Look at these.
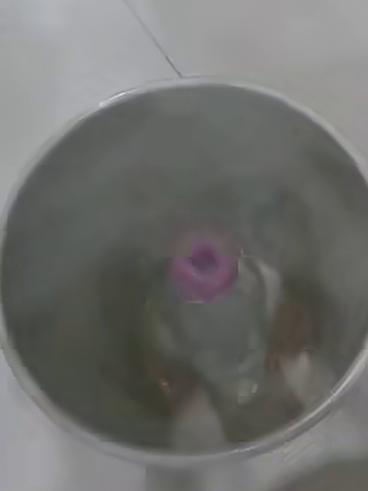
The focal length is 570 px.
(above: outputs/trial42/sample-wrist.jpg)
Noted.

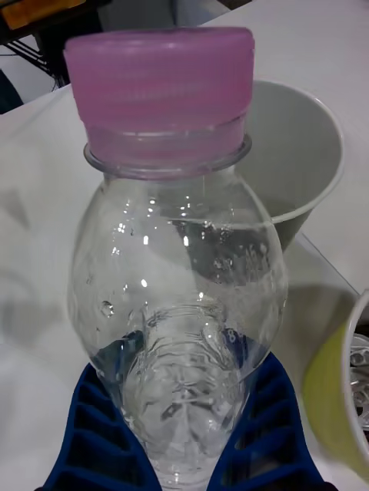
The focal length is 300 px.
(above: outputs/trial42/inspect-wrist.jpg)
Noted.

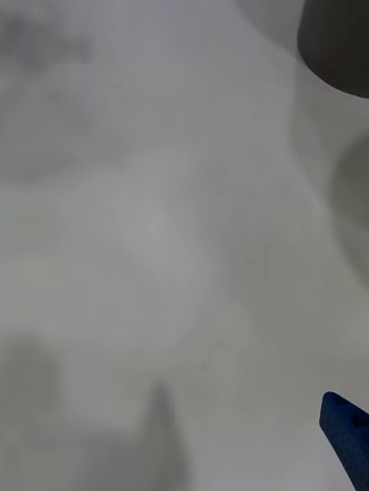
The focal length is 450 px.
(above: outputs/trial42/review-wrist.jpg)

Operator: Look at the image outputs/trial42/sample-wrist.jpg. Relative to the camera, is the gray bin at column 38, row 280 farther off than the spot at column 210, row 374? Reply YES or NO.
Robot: NO
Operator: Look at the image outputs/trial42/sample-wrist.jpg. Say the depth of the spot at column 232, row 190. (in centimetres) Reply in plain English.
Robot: Its depth is about 39.0 cm.
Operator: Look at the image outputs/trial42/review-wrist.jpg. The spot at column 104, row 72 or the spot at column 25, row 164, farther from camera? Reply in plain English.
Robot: Probably the spot at column 104, row 72.
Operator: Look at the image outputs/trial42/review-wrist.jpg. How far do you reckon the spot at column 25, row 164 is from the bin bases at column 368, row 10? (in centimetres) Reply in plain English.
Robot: About 33.3 cm, straight-line.
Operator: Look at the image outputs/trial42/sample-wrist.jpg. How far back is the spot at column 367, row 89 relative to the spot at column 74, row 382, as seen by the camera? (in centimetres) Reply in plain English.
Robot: by 24.5 cm
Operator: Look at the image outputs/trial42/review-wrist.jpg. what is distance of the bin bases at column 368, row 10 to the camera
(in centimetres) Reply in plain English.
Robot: The depth is 41.5 cm.
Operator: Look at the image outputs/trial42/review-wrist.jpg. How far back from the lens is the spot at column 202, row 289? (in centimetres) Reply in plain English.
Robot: Looks like 37.9 cm.
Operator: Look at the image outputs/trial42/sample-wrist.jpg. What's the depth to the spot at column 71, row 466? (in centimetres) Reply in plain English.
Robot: 48.0 cm or so.
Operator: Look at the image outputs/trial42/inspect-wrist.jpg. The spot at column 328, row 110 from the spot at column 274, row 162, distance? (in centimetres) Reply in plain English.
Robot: I get 11.0 cm.
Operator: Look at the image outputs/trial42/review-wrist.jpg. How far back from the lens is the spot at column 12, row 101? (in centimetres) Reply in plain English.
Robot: Approximately 45.0 cm.
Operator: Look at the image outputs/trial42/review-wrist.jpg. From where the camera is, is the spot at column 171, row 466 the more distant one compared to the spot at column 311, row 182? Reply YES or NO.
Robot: NO
